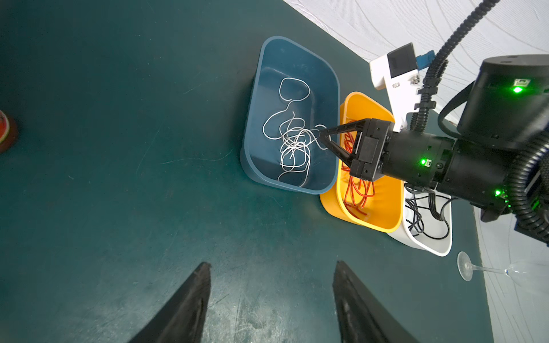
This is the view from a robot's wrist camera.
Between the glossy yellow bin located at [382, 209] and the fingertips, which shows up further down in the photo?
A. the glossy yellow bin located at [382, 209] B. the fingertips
B. the fingertips
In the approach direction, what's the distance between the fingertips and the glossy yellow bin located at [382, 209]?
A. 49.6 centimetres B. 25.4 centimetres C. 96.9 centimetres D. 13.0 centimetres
B. 25.4 centimetres
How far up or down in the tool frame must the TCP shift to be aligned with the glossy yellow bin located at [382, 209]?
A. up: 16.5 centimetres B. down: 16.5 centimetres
B. down: 16.5 centimetres
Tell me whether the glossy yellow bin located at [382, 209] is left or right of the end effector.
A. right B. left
A. right
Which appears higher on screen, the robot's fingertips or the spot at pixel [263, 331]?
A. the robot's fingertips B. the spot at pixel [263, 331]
A. the robot's fingertips
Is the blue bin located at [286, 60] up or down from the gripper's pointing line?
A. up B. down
A. up
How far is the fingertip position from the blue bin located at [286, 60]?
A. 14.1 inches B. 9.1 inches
A. 14.1 inches
